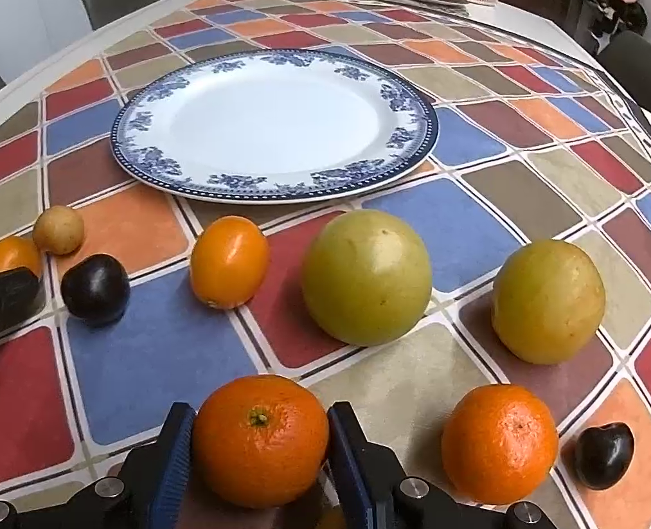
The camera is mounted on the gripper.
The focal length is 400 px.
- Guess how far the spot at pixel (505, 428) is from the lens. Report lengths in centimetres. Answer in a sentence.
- The spot at pixel (505, 428) lies at roughly 10.0 cm from the camera.
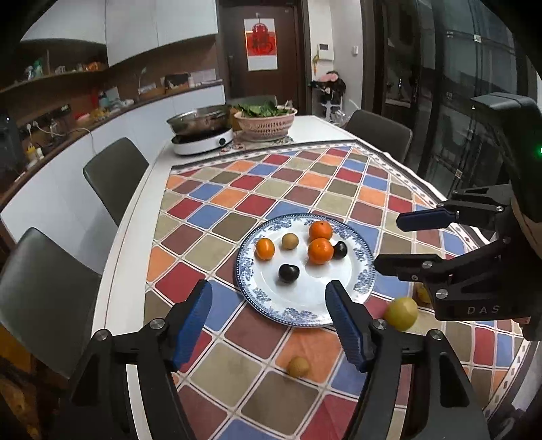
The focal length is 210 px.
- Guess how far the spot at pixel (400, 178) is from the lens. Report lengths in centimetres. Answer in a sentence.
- The spot at pixel (400, 178) lies at roughly 51.8 cm from the camera.
